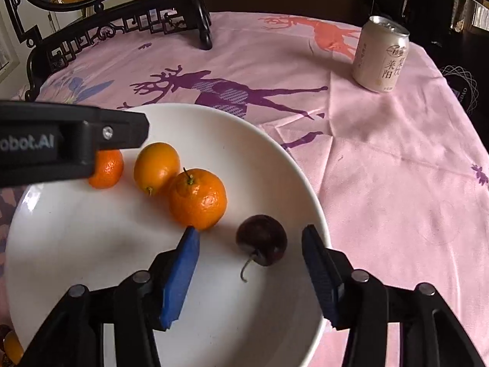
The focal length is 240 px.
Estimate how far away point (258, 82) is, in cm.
26.5
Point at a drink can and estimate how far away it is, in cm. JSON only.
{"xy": [383, 46], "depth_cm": 21.4}
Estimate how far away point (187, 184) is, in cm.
13.9
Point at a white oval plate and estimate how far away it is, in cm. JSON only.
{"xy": [239, 344], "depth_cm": 11.4}
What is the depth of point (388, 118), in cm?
22.4
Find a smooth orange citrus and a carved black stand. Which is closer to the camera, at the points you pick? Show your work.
Smooth orange citrus: at (198, 199), depth ≈ 13.7 cm
Carved black stand: at (175, 11), depth ≈ 34.0 cm
Comparison: 13.7 < 34.0
Closer: smooth orange citrus
